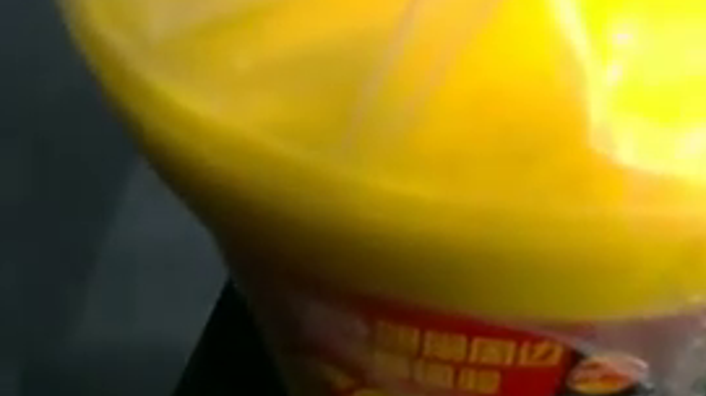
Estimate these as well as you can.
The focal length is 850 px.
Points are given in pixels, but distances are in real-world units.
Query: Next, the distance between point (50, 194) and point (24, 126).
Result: roughly 3.3cm
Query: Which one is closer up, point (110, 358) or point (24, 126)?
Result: point (110, 358)
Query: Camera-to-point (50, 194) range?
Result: roughly 29.7cm
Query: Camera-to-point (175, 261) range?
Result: roughly 28.1cm
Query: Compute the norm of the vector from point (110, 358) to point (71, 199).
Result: roughly 6.3cm
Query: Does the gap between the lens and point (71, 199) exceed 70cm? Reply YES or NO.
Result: NO
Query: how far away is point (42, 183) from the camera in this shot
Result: roughly 30.0cm
